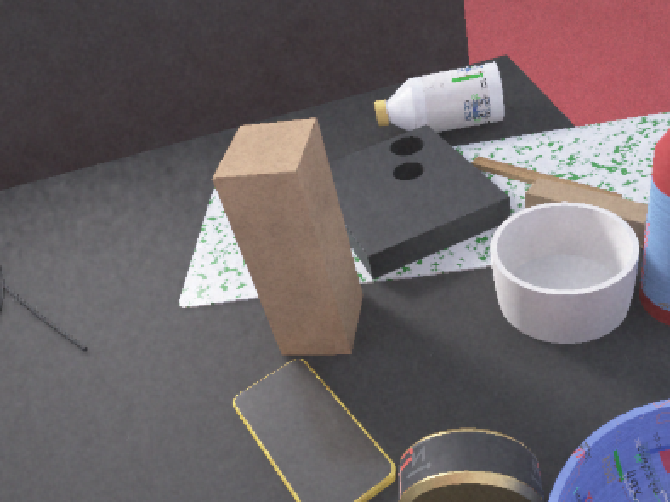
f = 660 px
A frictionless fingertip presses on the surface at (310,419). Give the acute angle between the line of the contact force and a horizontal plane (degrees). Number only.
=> 90
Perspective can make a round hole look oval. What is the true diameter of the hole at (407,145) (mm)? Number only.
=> 39
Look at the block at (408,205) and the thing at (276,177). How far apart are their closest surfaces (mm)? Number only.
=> 19
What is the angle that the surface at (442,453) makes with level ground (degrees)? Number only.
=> 16
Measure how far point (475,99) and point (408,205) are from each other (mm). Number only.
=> 182
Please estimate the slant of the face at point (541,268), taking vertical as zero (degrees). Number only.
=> 89
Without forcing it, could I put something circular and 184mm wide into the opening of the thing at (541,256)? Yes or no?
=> no
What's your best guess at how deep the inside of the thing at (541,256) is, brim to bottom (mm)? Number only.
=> 53
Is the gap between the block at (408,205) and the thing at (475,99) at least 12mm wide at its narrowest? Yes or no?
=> no
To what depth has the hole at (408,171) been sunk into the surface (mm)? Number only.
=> 19
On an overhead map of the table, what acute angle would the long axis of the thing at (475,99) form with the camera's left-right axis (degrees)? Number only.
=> 0
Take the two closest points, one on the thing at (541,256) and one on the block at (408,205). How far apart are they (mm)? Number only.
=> 55
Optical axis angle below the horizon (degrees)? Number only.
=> 39
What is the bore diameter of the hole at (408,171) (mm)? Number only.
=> 34
